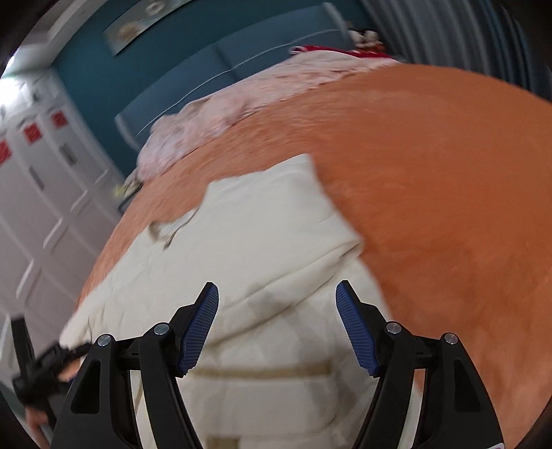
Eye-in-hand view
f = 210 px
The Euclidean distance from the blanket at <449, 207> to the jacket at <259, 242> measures 7 inches.
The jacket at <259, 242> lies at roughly 8 inches from the camera.
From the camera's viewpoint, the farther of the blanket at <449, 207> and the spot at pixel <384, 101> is the spot at pixel <384, 101>.
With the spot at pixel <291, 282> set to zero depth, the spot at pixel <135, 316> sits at 3 inches.
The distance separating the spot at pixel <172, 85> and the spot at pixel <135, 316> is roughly 64 inches.
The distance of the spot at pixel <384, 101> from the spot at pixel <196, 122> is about 38 inches.
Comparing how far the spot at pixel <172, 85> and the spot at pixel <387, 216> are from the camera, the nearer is the spot at pixel <387, 216>.
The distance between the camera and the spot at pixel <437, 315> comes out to 4 inches.
